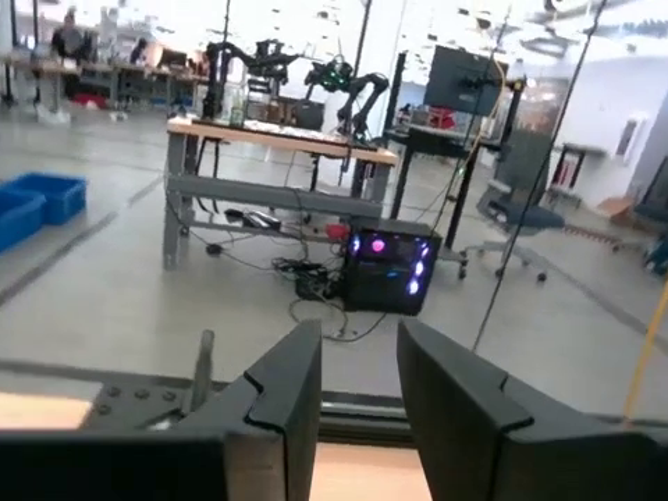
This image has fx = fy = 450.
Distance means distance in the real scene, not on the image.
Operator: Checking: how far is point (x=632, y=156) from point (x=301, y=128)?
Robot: ~3.86 m.
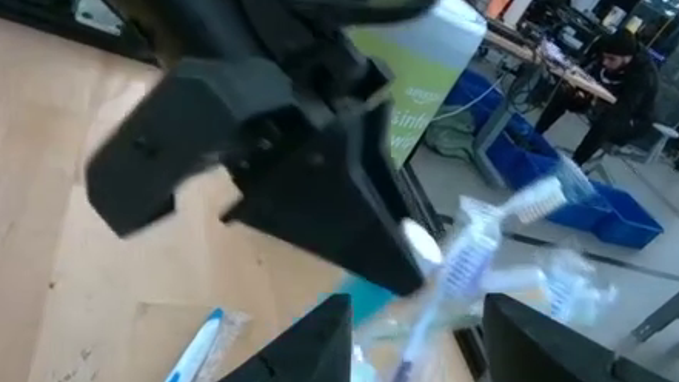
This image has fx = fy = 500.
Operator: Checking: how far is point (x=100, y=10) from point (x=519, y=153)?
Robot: ~2.86 m.
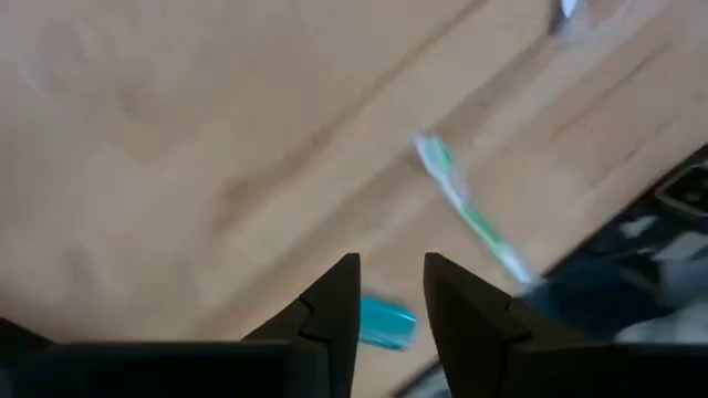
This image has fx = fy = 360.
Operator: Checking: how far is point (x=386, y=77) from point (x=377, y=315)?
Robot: ~0.17 m.
